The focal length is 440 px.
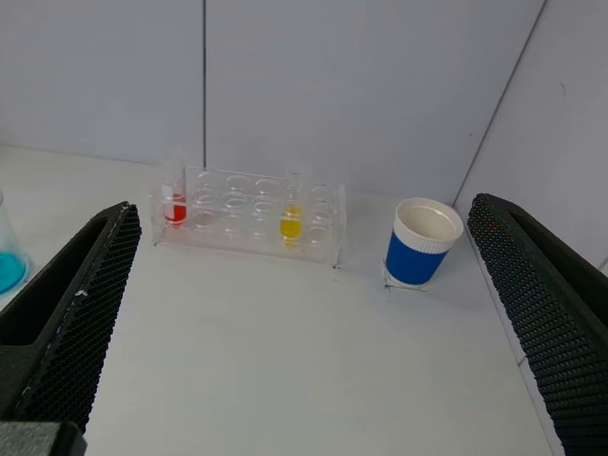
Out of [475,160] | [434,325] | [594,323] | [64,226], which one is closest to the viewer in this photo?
[594,323]

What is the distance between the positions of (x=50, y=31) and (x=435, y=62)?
0.501 meters

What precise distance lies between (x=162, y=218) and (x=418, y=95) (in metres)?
0.372

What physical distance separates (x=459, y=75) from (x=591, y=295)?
54.7 centimetres

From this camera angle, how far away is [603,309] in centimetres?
8.8

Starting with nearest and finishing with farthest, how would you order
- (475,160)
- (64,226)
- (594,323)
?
(594,323)
(64,226)
(475,160)

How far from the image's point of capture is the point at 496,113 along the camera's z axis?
605 mm

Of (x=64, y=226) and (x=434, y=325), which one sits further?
(x=64, y=226)

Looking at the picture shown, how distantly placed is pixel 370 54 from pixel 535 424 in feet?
1.470

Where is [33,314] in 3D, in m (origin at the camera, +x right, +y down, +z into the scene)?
(-0.052, 0.017, 0.080)

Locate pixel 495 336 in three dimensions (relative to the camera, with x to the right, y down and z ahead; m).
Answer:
(0.214, 0.123, 0.508)

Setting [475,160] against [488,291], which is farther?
[475,160]

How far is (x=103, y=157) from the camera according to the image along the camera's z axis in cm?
66.9

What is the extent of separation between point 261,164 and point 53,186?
30.3cm

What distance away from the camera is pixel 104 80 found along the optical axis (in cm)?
59.0

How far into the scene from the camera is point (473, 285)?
22.30 inches

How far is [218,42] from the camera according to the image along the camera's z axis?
55.3cm

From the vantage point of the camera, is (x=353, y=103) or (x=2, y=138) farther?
(x=2, y=138)

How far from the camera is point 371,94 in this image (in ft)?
1.949

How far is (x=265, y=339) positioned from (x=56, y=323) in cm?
39.5

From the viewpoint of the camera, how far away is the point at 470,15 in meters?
0.529

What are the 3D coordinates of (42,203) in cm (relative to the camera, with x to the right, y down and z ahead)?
(-35.7, -3.4, 56.9)

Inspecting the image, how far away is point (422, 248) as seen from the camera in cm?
49.4
